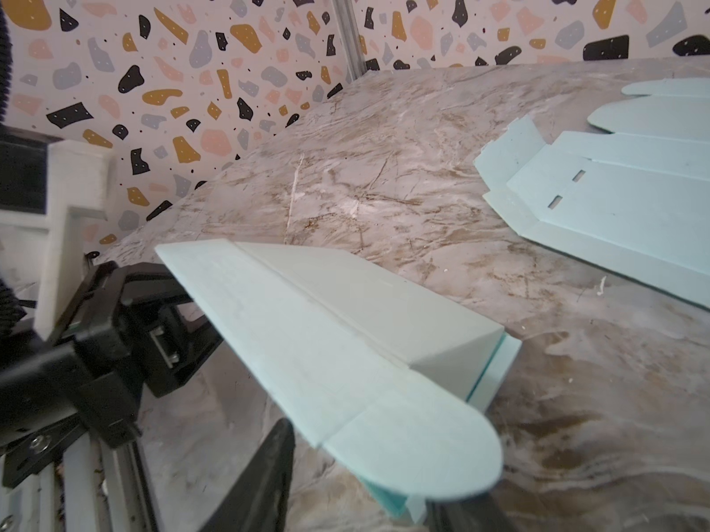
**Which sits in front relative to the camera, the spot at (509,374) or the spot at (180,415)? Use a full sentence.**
Of the spot at (509,374) and the spot at (180,415), nearest the camera position is the spot at (509,374).

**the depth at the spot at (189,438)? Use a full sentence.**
The distance from the camera to the spot at (189,438) comes out to 9.2 inches.

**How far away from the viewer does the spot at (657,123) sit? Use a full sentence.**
The depth of the spot at (657,123) is 11.8 inches.

